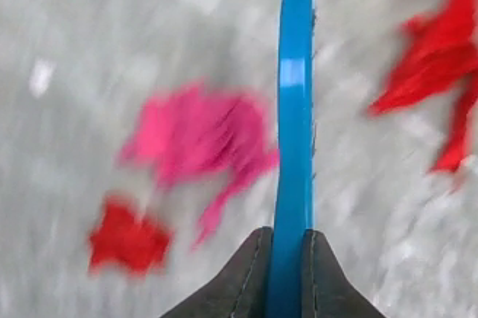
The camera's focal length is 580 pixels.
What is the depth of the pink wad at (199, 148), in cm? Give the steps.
Real span ~ 7.2 cm
Edges: (159, 186), (253, 100)
Span in pixels = sqrt((253 - 159)**2 + (186 - 100)**2) = 127 px
Depth = focal length * real span / span in pixels = 580 * 7.2 / 127 = 32.9 cm
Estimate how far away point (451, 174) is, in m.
0.355
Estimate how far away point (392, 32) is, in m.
0.320
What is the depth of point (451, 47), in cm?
30.7
